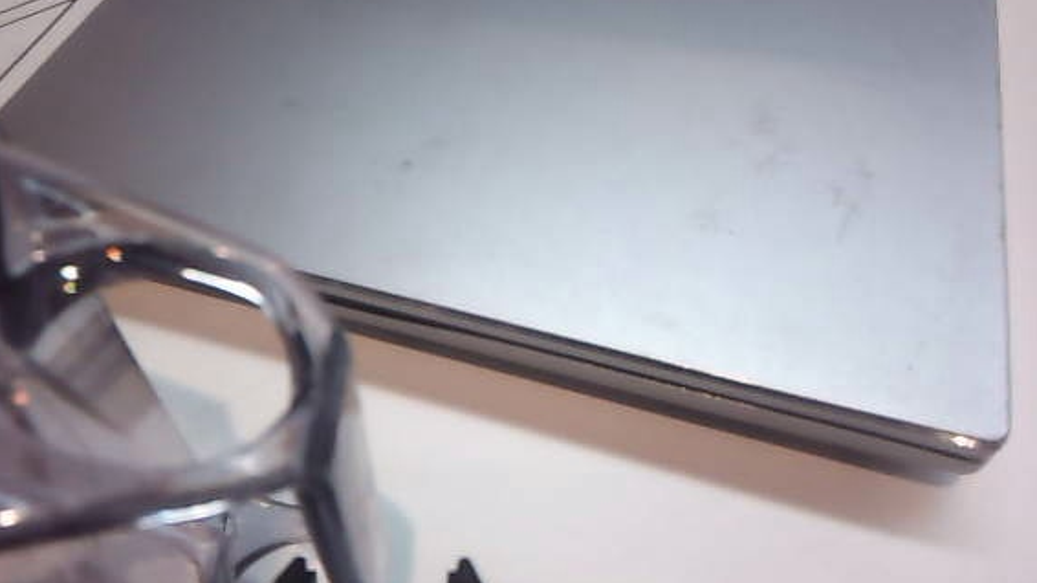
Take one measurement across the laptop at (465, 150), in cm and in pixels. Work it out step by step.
Physical size ~ 21.4 cm
Edge pixels: (41, 150), (999, 150)
Size in pixels = 999 - 41 = 958 px
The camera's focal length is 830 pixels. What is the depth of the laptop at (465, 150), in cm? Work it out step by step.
Depth = focal length * physical size / size in pixels = 830 * 21.4 / 958 = 18.5 cm
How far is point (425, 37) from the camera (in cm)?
21.2
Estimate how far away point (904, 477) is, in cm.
15.7
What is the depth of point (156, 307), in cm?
19.2
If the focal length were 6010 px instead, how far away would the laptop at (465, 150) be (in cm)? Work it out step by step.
Depth = focal length * physical size / size in pixels = 6010 * 21.4 / 958 = 134.3 cm
